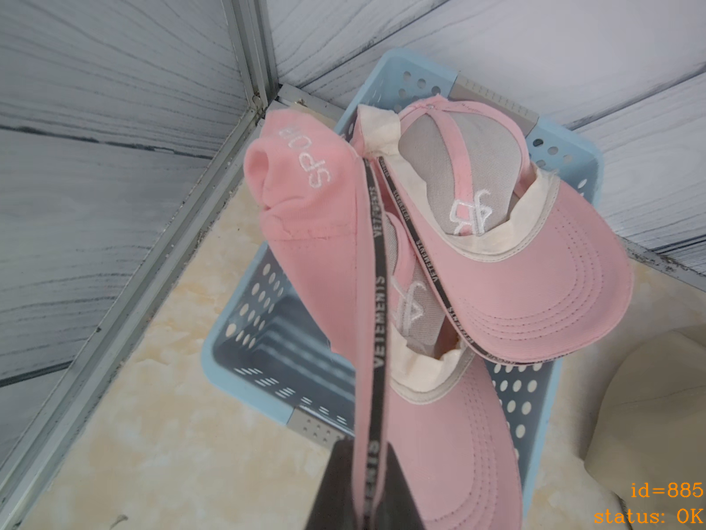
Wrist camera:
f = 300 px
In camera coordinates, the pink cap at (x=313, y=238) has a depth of 6 inches.
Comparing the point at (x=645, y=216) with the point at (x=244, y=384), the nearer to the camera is the point at (x=244, y=384).
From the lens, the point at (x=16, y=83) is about 7 inches away.
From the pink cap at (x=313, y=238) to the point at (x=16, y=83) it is 8 inches.
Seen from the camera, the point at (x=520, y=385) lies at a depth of 8 inches.
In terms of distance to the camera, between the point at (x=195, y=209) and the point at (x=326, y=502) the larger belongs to the point at (x=195, y=209).
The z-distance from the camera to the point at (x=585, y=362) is 11 inches.
